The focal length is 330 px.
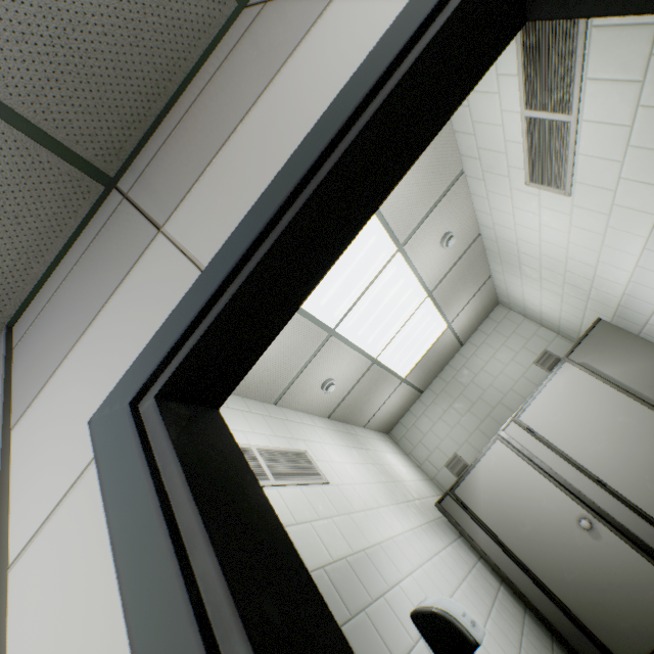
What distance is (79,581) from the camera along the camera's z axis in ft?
2.26

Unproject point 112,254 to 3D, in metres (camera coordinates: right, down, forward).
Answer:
(-0.82, -0.27, 1.25)

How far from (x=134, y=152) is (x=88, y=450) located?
52.4 inches

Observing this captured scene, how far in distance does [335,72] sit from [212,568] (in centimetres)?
115

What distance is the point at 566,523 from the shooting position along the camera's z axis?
9.95 ft

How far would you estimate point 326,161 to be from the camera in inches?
29.7

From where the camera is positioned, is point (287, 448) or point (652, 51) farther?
point (287, 448)

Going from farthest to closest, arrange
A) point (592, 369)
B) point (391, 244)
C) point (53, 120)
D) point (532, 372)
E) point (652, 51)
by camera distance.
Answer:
point (532, 372) → point (592, 369) → point (391, 244) → point (652, 51) → point (53, 120)

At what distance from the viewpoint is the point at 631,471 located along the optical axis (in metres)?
2.98

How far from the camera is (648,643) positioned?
102 inches

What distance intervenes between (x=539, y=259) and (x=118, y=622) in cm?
398

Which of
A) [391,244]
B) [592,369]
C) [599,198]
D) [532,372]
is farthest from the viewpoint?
[532,372]

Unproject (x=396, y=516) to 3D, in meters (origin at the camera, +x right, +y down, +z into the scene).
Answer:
(0.62, 1.69, 2.91)

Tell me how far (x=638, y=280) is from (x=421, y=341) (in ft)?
7.19

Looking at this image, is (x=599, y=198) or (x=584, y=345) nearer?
(x=599, y=198)

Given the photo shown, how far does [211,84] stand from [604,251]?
9.91ft

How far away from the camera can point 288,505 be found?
6.48ft

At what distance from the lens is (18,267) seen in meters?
1.47

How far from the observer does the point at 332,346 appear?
3217mm

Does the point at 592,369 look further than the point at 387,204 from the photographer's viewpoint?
Yes

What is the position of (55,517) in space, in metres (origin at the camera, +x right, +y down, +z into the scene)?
(-0.68, 0.48, 0.82)

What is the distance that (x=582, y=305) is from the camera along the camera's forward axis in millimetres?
3549

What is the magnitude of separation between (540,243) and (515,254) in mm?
497
